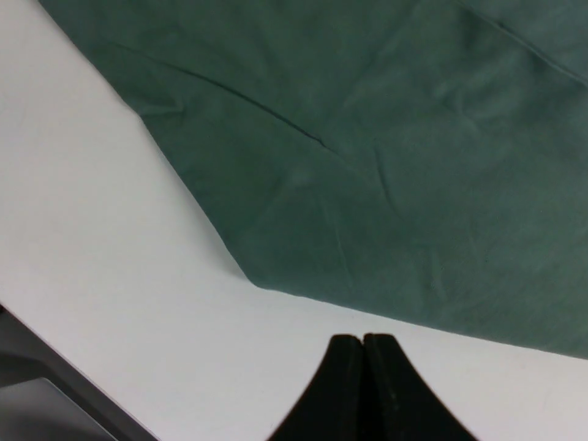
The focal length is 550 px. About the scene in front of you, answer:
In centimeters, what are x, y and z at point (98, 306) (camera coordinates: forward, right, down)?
(33.4, -11.3, 5.0)

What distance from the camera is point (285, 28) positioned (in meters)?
0.32

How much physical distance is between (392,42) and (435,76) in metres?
0.03

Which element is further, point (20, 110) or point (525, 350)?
point (20, 110)

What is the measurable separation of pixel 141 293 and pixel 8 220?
9.7 cm

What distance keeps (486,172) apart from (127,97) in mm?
209

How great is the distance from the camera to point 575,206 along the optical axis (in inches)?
10.77

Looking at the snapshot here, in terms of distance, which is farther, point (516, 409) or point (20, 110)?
point (20, 110)

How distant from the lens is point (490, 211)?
0.926 ft

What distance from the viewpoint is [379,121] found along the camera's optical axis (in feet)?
0.97

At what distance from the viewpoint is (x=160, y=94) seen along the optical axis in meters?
0.33

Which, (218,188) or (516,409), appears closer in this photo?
(516,409)

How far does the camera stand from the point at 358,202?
0.984 feet

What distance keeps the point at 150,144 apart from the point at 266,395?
158 millimetres

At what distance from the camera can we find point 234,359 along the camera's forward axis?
1.021 ft

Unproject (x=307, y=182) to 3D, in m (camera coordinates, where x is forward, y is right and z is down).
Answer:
(0.307, 0.007, -0.021)

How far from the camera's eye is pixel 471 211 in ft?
0.93

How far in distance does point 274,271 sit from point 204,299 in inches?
1.72

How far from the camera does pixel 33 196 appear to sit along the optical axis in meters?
0.35

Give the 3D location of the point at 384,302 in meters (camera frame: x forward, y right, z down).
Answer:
(0.293, 0.049, 0.044)

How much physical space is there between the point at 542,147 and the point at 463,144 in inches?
1.58
